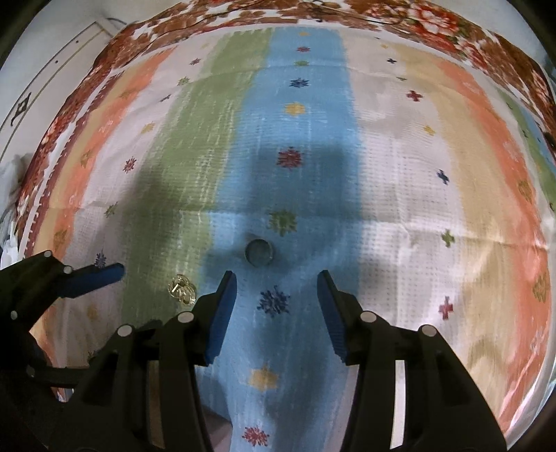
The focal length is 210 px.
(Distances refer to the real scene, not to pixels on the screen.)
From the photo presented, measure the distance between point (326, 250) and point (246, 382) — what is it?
0.375 feet

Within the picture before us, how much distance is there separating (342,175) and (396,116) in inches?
4.03

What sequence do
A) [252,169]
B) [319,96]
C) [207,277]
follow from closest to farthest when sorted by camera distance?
[207,277]
[252,169]
[319,96]

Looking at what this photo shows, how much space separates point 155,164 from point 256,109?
0.405 ft

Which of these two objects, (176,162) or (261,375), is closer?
(261,375)

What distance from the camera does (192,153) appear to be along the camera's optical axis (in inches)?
7.58

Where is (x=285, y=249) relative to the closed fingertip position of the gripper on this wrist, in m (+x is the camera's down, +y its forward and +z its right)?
(-0.019, 0.023, 0.004)

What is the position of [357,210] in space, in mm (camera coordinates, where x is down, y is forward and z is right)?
(-11, 154, 60)

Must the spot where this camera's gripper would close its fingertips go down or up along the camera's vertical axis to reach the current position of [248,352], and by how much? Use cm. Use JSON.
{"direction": "down", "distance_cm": 5.4}

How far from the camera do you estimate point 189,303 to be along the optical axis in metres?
0.148

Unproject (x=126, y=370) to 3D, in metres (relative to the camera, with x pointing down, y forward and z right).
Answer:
(0.046, 0.043, -0.048)

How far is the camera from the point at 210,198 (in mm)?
173

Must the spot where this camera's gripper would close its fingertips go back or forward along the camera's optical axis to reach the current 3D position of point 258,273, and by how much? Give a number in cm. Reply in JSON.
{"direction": "forward", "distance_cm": 2.1}

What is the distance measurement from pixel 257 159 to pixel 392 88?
7.68 inches

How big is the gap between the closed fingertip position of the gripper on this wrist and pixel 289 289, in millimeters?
18

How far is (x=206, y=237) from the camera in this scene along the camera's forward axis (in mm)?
163

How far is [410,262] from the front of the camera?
5.38 inches

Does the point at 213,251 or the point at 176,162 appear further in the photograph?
the point at 176,162

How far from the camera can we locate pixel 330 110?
0.188 metres

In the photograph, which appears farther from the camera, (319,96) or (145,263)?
(319,96)

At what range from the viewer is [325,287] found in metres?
0.104

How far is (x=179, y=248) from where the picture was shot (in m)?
0.163

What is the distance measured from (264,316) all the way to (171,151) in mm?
187

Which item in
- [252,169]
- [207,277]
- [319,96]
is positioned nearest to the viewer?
[207,277]

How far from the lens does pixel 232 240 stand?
15.9 cm

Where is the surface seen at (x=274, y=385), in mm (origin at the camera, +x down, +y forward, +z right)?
(113, 120, -2)

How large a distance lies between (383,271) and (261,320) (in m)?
0.093
